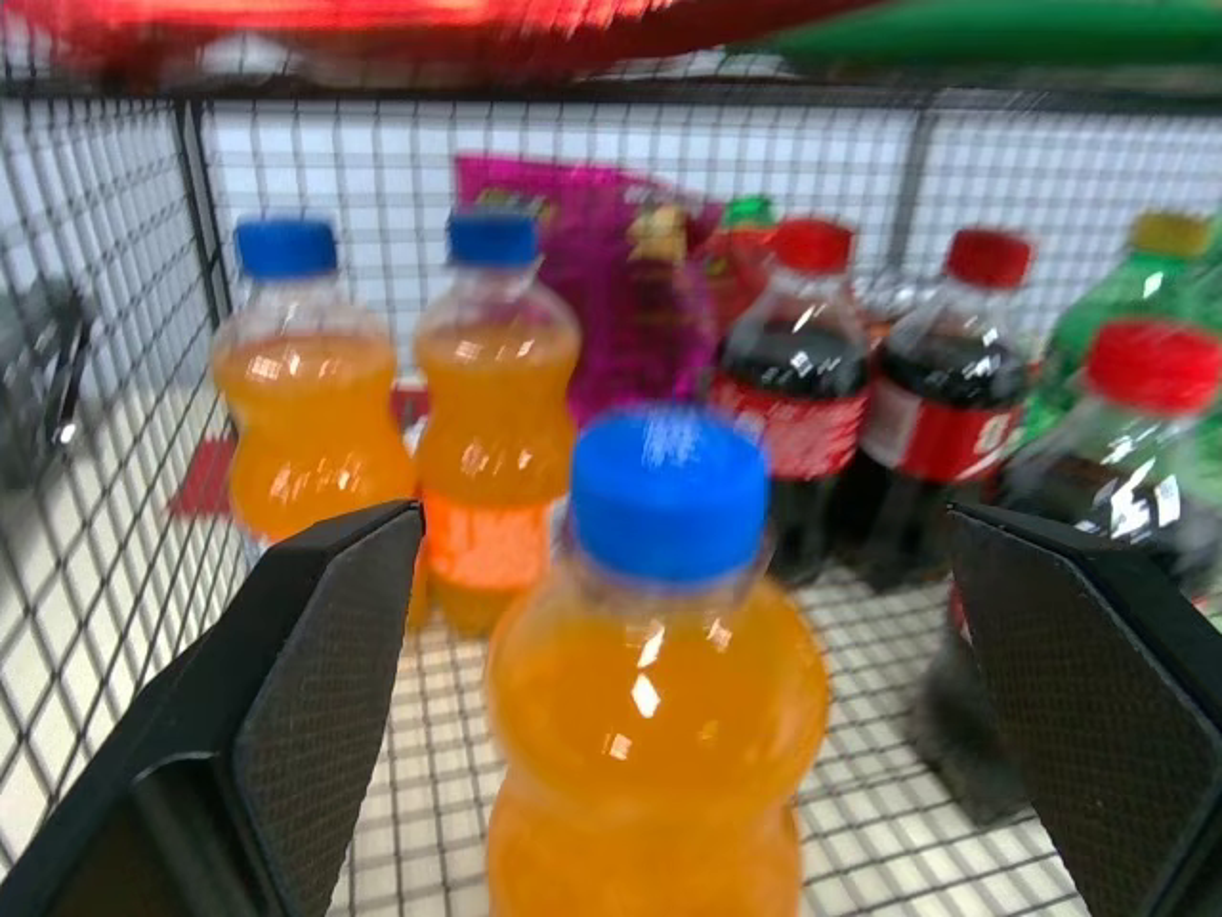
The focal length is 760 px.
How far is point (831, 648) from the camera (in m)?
0.31
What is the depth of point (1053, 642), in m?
0.08
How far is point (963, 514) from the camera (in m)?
0.10
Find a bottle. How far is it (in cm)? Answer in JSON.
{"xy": [655, 677], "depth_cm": 11.0}
